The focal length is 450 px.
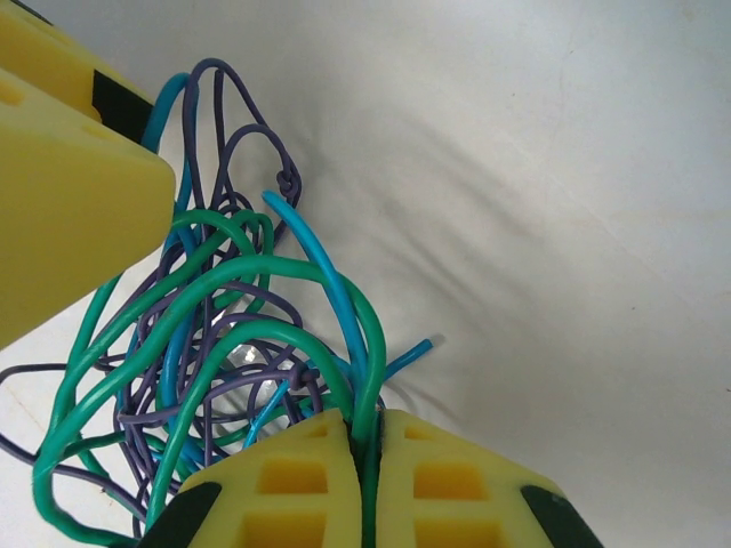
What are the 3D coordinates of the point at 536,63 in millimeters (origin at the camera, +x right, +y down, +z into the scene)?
(46, -56, 117)

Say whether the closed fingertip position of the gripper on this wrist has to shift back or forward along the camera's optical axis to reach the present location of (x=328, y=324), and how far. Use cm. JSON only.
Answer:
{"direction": "forward", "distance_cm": 3.7}

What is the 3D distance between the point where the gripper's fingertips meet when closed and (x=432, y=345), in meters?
0.038

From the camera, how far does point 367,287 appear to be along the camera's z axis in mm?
129

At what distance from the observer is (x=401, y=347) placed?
126 millimetres

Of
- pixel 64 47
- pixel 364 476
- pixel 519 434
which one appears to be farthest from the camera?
pixel 519 434

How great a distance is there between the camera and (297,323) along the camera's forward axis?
0.427 feet

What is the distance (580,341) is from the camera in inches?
4.52

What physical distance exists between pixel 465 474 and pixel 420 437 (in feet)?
0.036

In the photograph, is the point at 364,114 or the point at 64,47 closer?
the point at 64,47

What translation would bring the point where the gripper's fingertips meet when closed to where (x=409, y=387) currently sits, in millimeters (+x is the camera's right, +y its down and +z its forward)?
(12, -2, 32)

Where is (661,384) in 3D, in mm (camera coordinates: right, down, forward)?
(74, 27, 110)

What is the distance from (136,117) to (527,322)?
4.34 inches

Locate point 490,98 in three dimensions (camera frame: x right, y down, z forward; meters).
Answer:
(0.034, -0.047, 0.120)

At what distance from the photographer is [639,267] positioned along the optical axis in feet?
0.366

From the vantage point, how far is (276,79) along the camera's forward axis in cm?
13.5

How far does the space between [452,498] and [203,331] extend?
0.249 feet

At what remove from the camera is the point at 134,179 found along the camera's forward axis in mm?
62

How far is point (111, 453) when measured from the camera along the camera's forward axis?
0.149 meters

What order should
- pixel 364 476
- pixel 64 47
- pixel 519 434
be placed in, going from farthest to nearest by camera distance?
pixel 519 434 > pixel 64 47 > pixel 364 476

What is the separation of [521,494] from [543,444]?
64 millimetres

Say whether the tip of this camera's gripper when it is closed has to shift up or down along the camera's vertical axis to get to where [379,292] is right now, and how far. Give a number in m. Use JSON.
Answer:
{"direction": "up", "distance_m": 0.028}

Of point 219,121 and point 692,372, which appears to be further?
point 219,121

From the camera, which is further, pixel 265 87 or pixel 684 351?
pixel 265 87

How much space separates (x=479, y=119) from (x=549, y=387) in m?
0.074

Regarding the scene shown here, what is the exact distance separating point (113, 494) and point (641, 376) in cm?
15.7

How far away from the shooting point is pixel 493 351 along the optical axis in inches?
4.73
